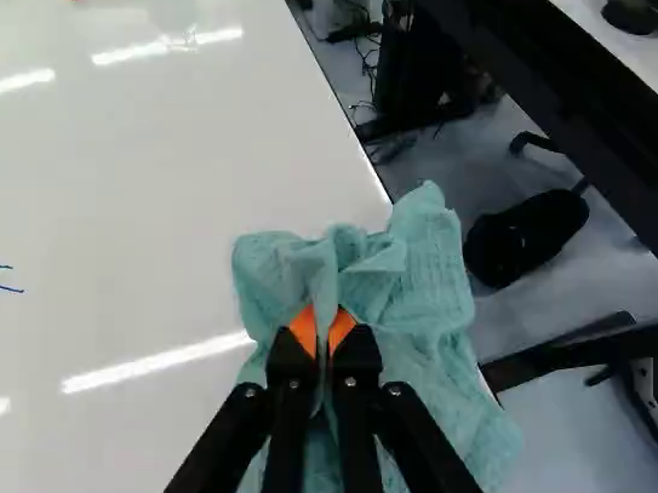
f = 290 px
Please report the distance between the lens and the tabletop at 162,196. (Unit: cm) 27.7
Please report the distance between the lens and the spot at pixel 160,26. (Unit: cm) 40.9
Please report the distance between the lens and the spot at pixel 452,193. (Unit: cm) 126.1
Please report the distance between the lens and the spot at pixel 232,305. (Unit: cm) 22.8
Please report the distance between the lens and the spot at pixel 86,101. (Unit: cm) 33.8
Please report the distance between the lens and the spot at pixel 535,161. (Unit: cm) 135.6
